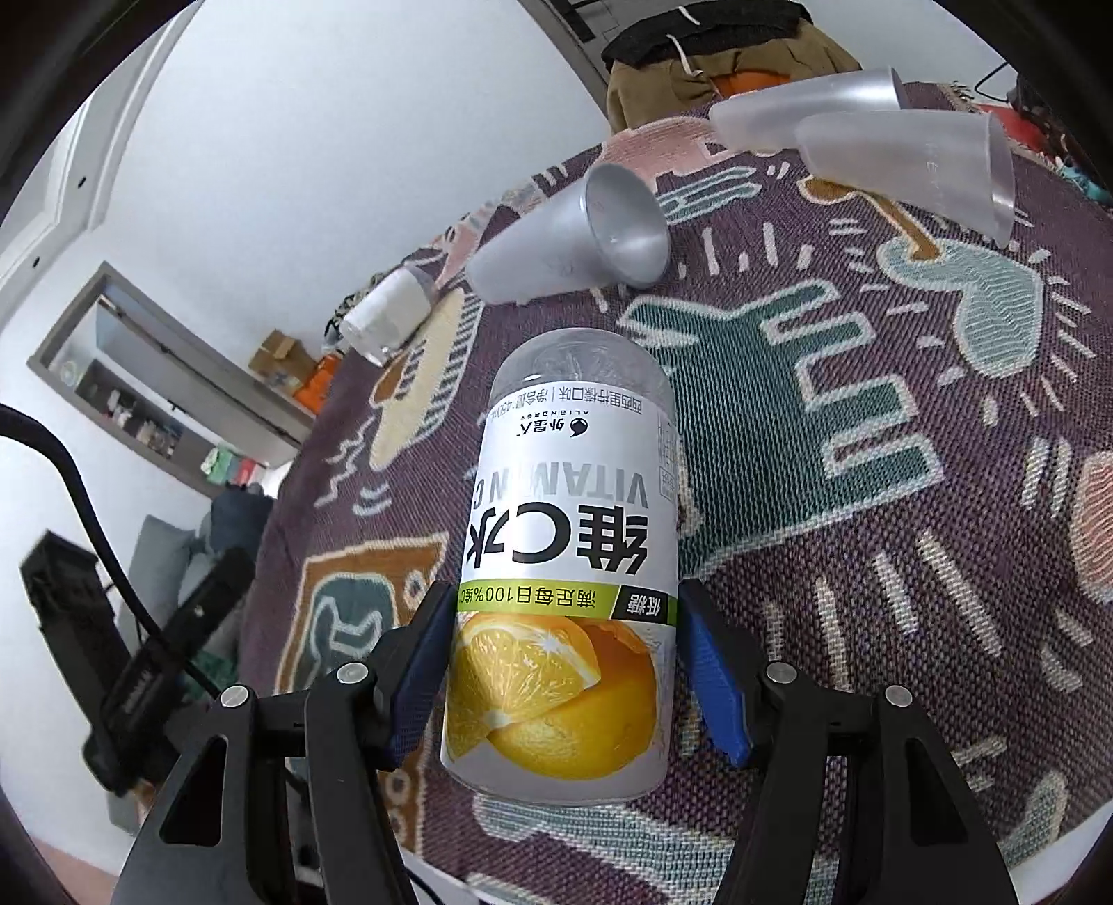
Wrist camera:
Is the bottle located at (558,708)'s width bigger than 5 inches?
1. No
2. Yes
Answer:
1
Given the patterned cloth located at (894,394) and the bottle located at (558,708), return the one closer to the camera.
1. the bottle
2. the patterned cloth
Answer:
1
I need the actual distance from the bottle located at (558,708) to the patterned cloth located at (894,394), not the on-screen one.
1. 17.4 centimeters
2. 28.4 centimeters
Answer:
1
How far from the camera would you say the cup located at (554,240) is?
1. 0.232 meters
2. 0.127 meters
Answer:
1
